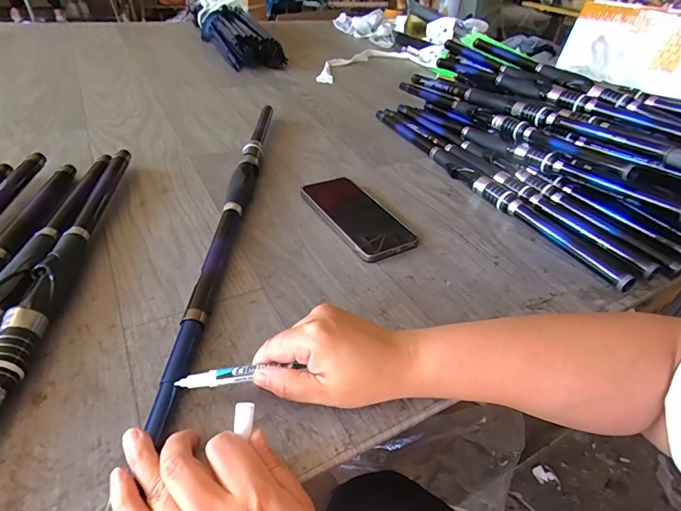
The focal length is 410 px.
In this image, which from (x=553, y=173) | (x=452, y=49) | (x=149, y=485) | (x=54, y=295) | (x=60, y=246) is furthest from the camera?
(x=452, y=49)

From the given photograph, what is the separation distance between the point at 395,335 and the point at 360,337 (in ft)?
0.116

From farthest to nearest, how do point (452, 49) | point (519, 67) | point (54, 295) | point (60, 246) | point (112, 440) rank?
point (452, 49) → point (519, 67) → point (60, 246) → point (54, 295) → point (112, 440)

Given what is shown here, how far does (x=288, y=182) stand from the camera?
1.846 feet

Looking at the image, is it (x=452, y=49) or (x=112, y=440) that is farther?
(x=452, y=49)

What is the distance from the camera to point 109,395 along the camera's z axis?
29.7 centimetres

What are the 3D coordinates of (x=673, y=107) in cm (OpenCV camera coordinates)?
(47.8, -21.1, 58.0)

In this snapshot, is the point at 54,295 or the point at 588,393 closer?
the point at 588,393

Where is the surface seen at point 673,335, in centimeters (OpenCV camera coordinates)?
(24.0, 5.7, 29.2)

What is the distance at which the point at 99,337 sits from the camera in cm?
33.6

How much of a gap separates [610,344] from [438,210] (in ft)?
0.916

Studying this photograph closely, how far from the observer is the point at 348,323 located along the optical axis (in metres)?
0.289

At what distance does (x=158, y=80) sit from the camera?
86.7 centimetres

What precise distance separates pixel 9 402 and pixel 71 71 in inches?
32.07

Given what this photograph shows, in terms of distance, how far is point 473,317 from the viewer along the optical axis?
38.6cm

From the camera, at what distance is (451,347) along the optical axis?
0.290 meters

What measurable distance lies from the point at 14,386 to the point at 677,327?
0.483 m

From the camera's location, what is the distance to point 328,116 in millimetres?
777

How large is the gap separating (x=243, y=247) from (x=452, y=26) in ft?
3.661

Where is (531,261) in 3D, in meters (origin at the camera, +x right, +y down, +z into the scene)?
(0.218, 0.007, 0.461)

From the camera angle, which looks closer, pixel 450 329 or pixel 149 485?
pixel 149 485

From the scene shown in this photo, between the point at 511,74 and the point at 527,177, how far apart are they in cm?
24.0

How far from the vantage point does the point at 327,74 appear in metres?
0.981
